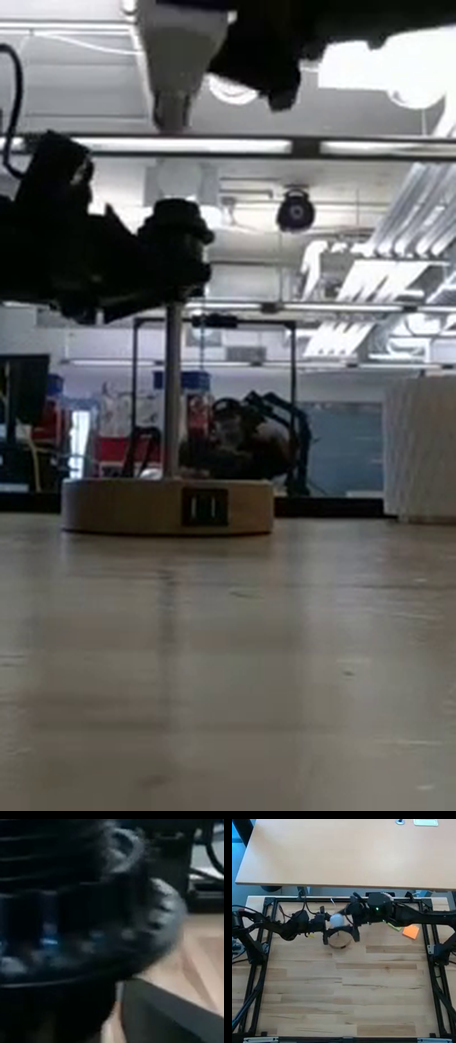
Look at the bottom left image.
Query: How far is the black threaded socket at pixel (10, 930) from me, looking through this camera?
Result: Maybe 70 mm.
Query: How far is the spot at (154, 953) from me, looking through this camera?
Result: Maybe 80 mm.
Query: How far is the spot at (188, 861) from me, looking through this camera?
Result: Maybe 578 mm.
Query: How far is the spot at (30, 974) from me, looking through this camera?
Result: Maybe 68 mm.
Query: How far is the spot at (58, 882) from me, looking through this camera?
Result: Maybe 74 mm.
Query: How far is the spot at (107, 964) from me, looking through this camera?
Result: Maybe 73 mm.
